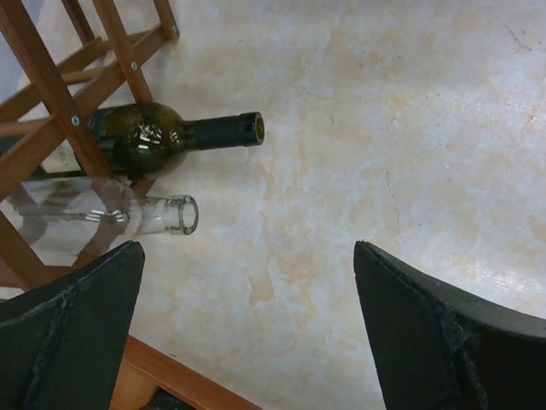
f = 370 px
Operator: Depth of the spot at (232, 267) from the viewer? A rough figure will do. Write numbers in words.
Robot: Sixteen inches
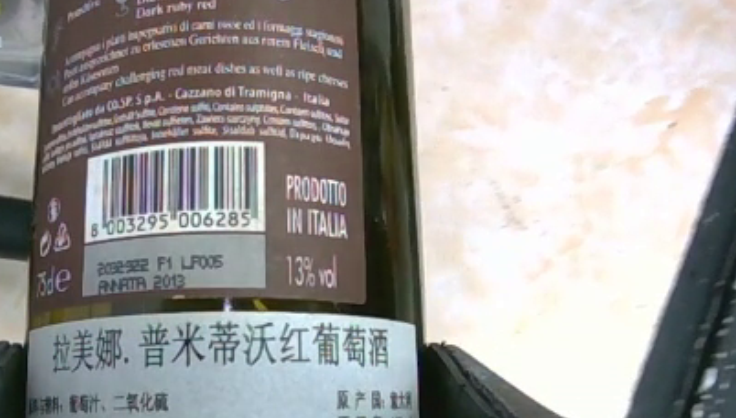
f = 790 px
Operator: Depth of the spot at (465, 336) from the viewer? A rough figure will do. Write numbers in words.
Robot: Seventeen inches
